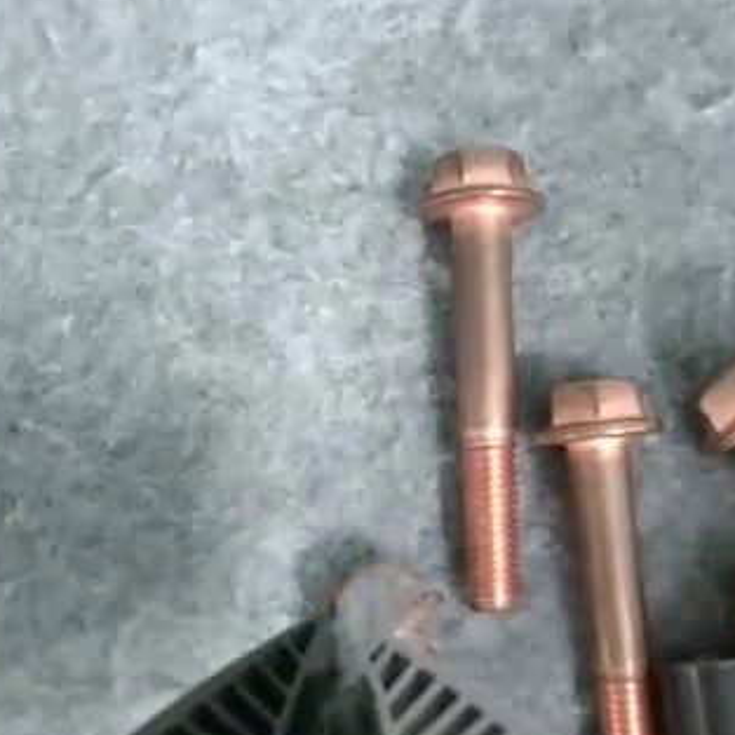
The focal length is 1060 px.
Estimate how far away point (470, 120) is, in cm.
18.2
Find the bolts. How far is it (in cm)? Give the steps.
Pixel: (482, 346)
Opposite edges: (462, 542), (482, 148)
Size in the image = √((482 - 462)² + (542 - 148)²) = 395 px
Real size ≈ 6.4 cm
Distance = focal length · real size / size in the image = 1060 · 6.4 / 395 = 17.2 cm
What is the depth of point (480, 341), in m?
0.171
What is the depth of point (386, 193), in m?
0.182
